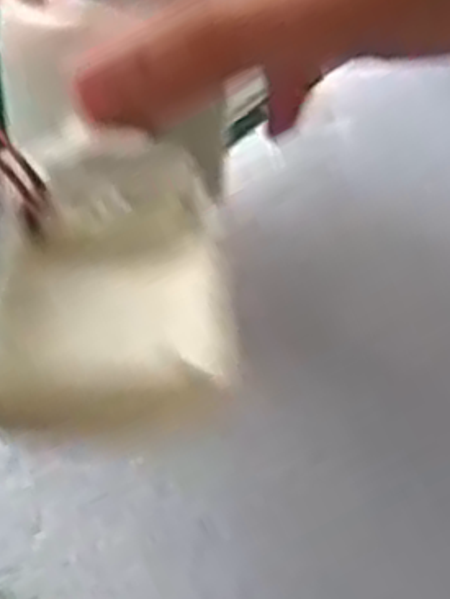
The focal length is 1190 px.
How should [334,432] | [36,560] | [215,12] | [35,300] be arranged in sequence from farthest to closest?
[334,432] > [36,560] > [215,12] > [35,300]

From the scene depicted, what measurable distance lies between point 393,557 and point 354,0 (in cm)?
13.7

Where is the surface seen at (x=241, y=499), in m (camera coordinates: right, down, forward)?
(0.004, 0.051, 0.302)

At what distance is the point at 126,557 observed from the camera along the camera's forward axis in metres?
0.290

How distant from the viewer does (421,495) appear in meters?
0.315

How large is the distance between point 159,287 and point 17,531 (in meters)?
0.085

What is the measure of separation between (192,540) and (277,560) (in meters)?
0.022

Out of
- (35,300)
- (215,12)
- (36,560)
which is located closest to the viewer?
(35,300)

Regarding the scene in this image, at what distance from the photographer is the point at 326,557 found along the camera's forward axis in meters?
0.301

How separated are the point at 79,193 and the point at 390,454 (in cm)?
11.6

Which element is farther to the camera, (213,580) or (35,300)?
(213,580)

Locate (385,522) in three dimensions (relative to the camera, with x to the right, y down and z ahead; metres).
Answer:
(0.042, 0.058, 0.308)

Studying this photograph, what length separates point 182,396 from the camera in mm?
187

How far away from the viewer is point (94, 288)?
24.0cm

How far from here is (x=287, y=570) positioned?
0.974ft

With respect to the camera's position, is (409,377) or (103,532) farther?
(409,377)

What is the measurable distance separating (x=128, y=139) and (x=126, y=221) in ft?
0.067

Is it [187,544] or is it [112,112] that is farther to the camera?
[187,544]

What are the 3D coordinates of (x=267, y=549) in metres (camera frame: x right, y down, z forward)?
(0.011, 0.063, 0.298)

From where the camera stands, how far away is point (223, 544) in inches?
11.65

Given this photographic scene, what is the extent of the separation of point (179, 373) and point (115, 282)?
60 mm

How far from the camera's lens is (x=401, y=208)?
0.358 metres

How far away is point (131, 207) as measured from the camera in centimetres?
25.8
